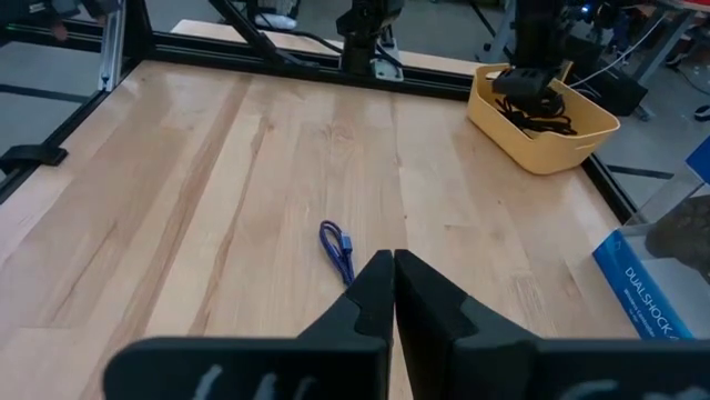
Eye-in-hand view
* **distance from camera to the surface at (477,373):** 0.048 meters
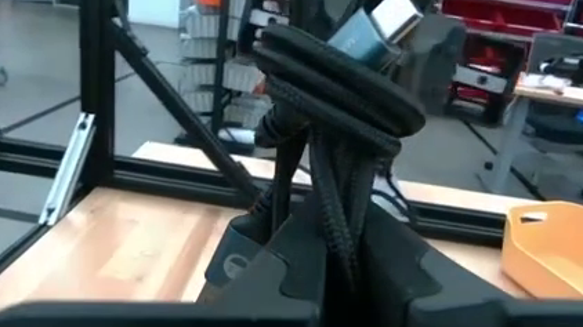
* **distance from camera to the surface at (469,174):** 3.034 meters
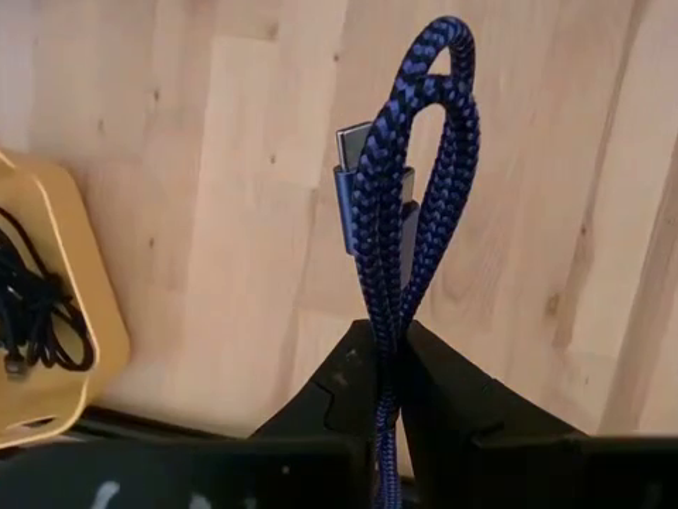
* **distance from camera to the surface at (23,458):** 0.036 meters
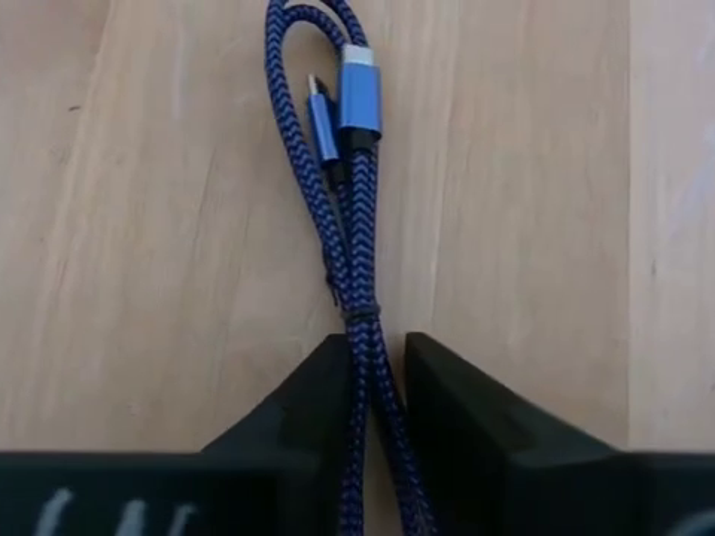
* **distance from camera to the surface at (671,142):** 0.112 meters
